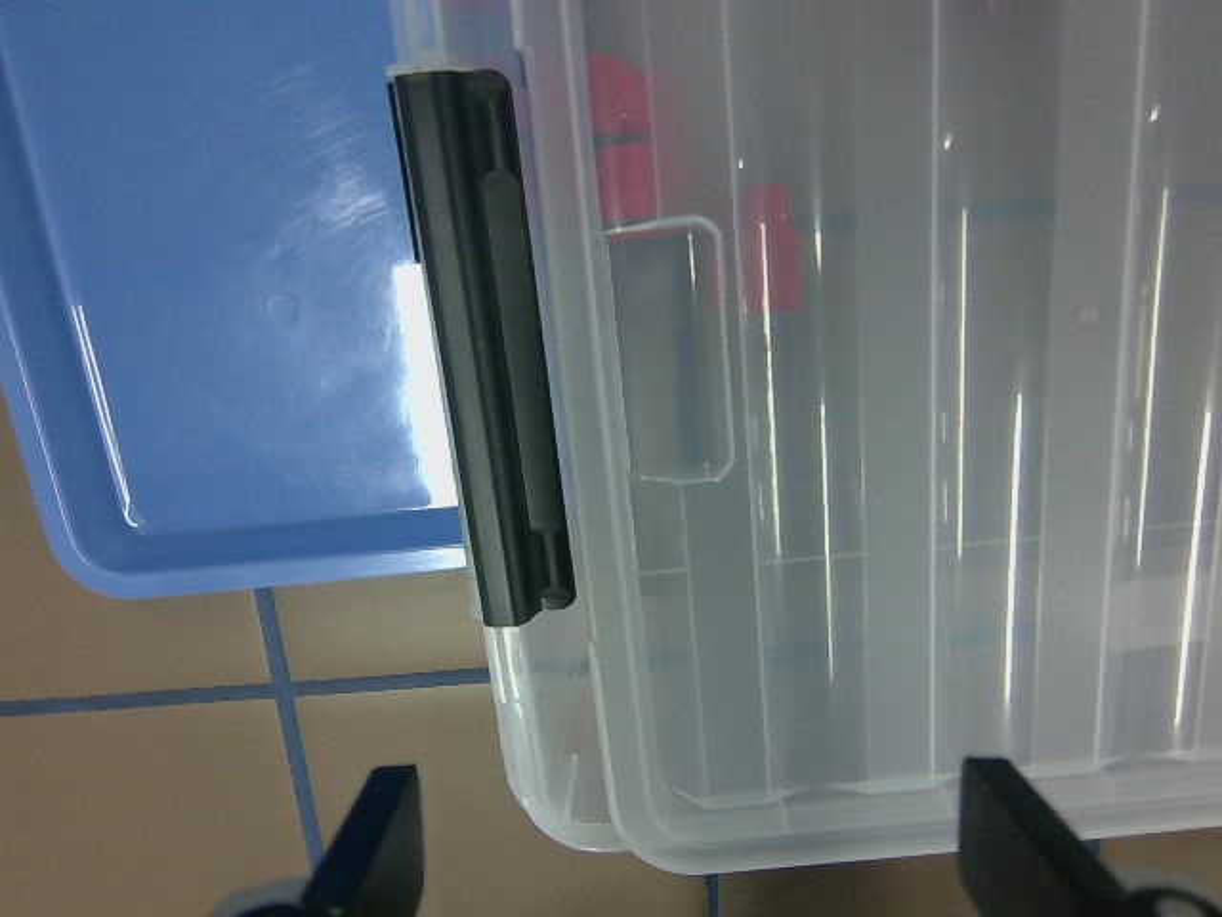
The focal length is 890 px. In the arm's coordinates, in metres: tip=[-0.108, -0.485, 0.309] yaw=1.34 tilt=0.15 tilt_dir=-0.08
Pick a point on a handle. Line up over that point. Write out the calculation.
Handle: at (461, 157)
Where the gripper would land: (628, 420)
Gap right in the picture ~ -0.052 m
Gap up in the picture ~ 0.118 m
Picture right, in the arm's axes = (cos(yaw), sin(yaw)) = (cos(1.34), sin(1.34)) = (0.229, 0.973)
Picture up, in the arm's axes = (-sin(yaw), cos(yaw)) = (-0.973, 0.229)
Move = gap right * picture right + gap up * picture up = -0.052 * (0.229, 0.973) + 0.118 * (-0.973, 0.229) = (-0.127, -0.024) m
Target = tip + move = (-0.108, -0.485) + (-0.127, -0.024) = (-0.235, -0.509) m
Distance to move = sqrt((-0.127)**2 + (-0.024)**2) = 0.129 m
Lined up before the move (within 0.02 m)? 0.129 >= 0.02, so no
